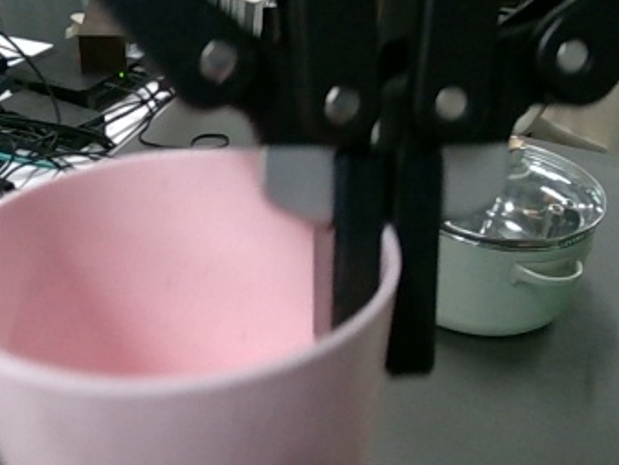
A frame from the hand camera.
Input: Give the depth of the spot at (533,405) relative to the camera. (in cm) Say it as you would aloud.
Output: seventy-five centimetres
Input: I need to know: is the spot at (548,296) over 190 centimetres from the camera? (yes/no)
Output: no
Input: what is distance of the spot at (65,105) to the camera
(in cm) Say it as you would aloud.
Output: one hundred sixteen centimetres
Input: What distance separates the spot at (614,418) from the camera, in cm? Say it as you would aloud.
Output: seventy-five centimetres
Input: Estimate how far from the lens the spot at (269,136) is. (in cm) Say it as you would aloud.
Output: twelve centimetres
Input: Where along the depth axis is the spot at (149,41), counting from the camera, in cm? Say it as you would aloud.
Output: eleven centimetres
Input: How far does the camera sit from the spot at (583,92), in cm? Say it as you would aloud.
Output: thirteen centimetres
